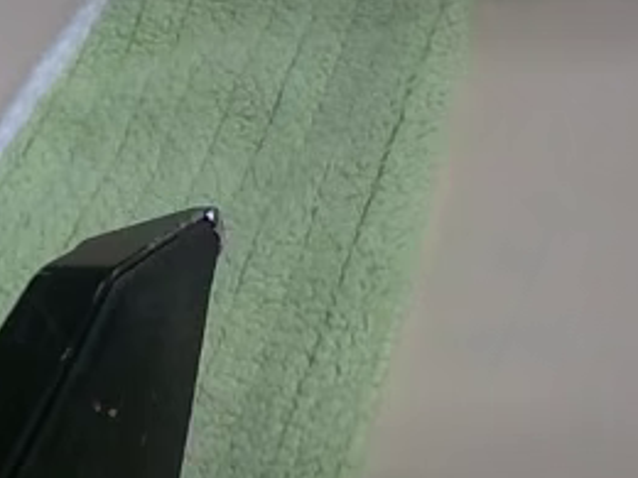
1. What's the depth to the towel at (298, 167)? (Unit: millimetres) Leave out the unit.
240
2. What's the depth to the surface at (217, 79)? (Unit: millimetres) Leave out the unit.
260
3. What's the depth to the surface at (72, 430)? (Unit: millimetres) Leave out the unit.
71
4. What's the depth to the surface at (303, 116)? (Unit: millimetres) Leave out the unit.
250
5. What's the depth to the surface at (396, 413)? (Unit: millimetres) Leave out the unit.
198
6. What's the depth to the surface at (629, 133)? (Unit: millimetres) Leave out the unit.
229
